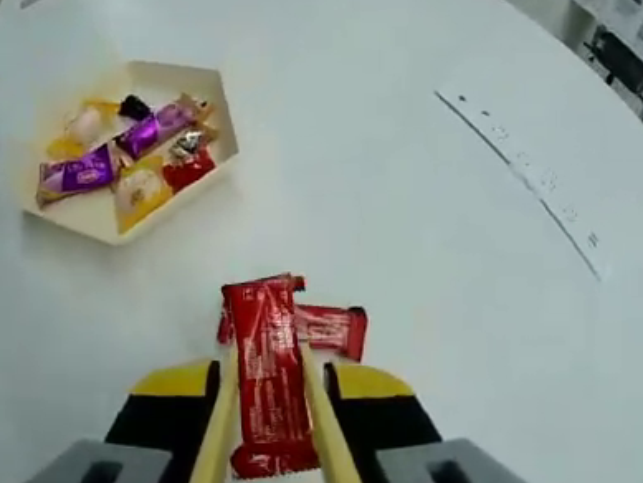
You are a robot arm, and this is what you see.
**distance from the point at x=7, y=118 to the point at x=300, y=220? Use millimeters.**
Roughly 385 mm in a straight line.

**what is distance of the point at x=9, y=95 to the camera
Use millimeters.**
Estimated at 292 mm.

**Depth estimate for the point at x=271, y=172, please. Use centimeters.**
Somewhere near 28.8 cm.

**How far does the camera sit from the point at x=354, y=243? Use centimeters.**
I'd estimate 26.7 cm.

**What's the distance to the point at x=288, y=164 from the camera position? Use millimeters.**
Somewhere near 294 mm.

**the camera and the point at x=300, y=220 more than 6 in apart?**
Yes

